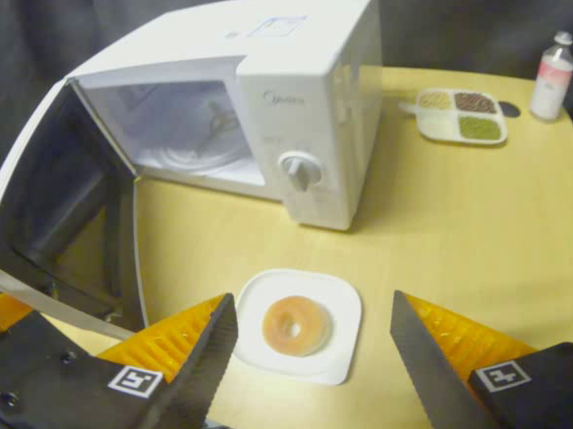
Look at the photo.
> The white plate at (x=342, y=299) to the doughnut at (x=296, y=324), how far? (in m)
Roughly 0.062 m.
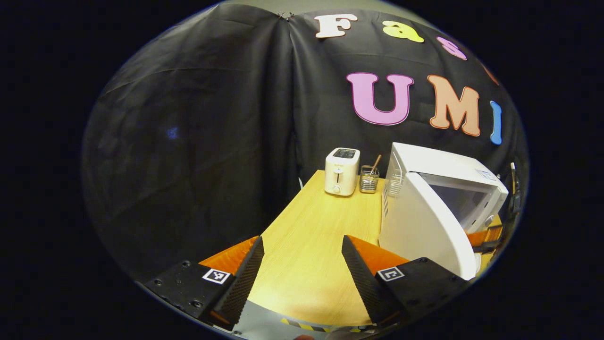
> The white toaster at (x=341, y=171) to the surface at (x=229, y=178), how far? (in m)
Roughly 0.394 m.
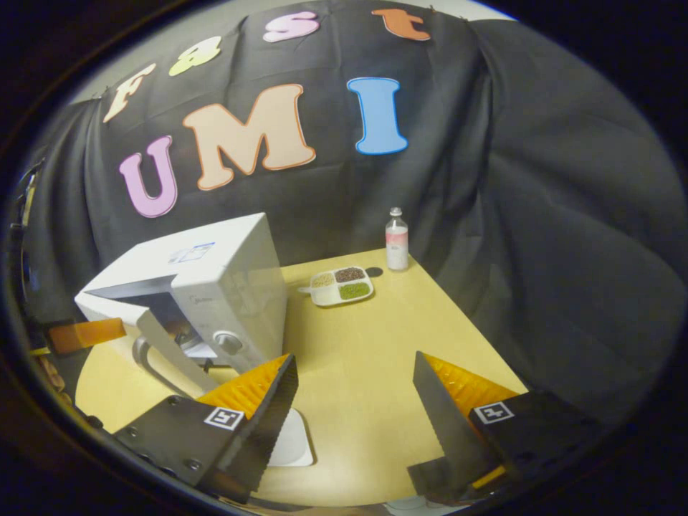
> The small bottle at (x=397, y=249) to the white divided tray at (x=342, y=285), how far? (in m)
Roughly 0.174 m.
